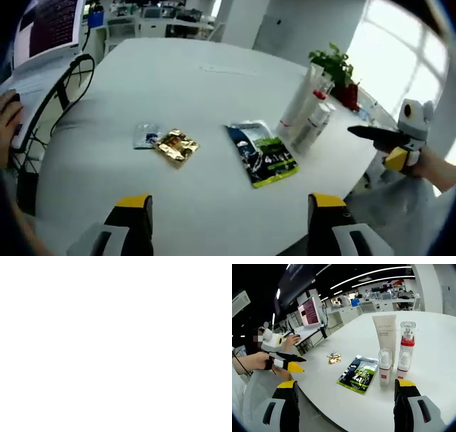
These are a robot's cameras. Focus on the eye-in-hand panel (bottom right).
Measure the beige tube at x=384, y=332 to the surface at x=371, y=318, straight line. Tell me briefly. Straight-line distance, the beige tube at x=384, y=332 to the surface at x=371, y=318: 73.6 centimetres.
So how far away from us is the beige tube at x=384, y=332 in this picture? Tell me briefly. From where the picture was taken, the beige tube at x=384, y=332 is about 19.1 centimetres away.
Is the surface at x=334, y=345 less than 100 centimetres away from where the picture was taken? Yes.
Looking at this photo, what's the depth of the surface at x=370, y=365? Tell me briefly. Measured from the camera, the surface at x=370, y=365 is 31.0 centimetres away.
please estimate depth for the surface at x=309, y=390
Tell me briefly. Along the camera's viewing axis, the surface at x=309, y=390 is 29.2 centimetres out.
